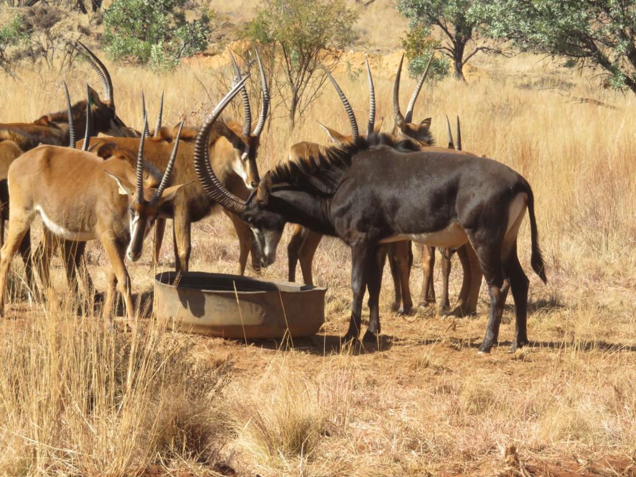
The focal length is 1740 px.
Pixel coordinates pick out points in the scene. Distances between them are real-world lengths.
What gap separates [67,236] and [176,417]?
222 inches

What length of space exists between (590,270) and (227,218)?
19.2 ft

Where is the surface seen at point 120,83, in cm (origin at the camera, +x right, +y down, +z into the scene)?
(-426, -334, 3753)

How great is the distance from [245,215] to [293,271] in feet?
10.3

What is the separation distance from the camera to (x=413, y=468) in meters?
9.11

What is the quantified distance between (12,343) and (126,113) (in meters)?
23.5

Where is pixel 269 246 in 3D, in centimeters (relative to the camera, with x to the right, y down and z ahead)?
(-42, 7, 1511)

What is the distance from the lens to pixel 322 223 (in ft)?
49.1

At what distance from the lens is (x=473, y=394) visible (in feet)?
37.3

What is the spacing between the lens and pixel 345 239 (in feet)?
47.9

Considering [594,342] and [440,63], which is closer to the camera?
[594,342]

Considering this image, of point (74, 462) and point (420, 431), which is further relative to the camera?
point (420, 431)

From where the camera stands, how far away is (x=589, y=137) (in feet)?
92.1

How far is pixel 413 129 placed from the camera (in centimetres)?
2106

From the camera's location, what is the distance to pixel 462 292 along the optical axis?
56.7 feet

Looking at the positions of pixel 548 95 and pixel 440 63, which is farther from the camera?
pixel 440 63

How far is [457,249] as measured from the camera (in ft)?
55.7

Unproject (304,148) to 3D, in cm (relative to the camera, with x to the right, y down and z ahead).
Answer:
(-15, -100, 1923)

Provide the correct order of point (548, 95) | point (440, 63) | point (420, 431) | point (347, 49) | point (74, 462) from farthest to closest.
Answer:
1. point (347, 49)
2. point (440, 63)
3. point (548, 95)
4. point (420, 431)
5. point (74, 462)

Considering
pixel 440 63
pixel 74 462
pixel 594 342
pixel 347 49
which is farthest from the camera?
pixel 347 49

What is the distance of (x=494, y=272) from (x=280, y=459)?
521 centimetres

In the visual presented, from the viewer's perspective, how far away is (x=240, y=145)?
18234 mm

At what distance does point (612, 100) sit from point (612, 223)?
66.1ft
